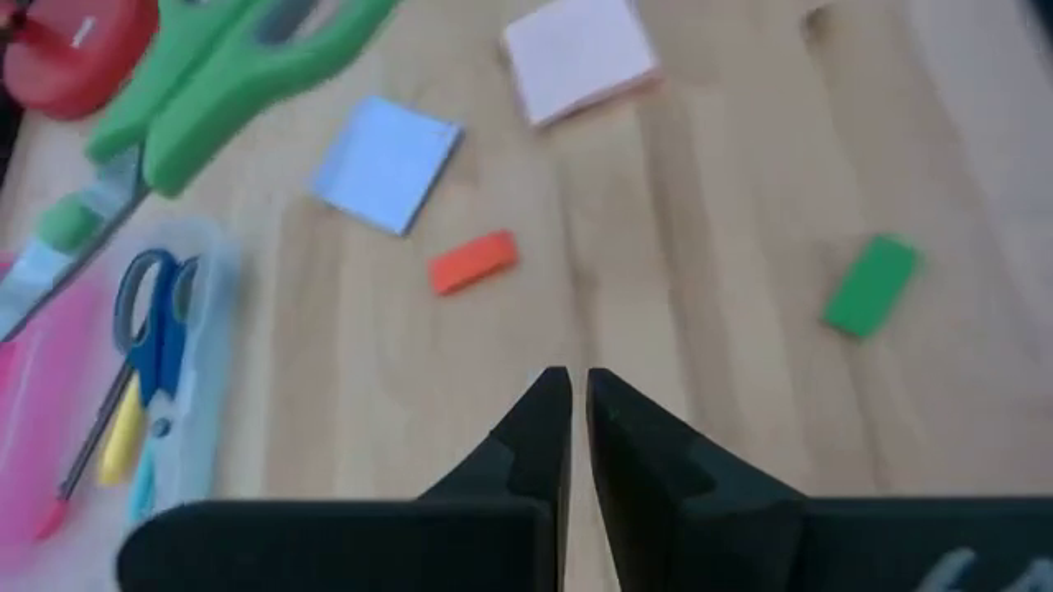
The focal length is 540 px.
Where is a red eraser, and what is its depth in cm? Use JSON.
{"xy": [484, 255], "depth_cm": 29.0}
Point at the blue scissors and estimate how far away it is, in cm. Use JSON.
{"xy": [152, 344], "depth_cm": 31.7}
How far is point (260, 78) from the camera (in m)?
0.113
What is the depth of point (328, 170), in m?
0.340
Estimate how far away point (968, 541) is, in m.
0.036
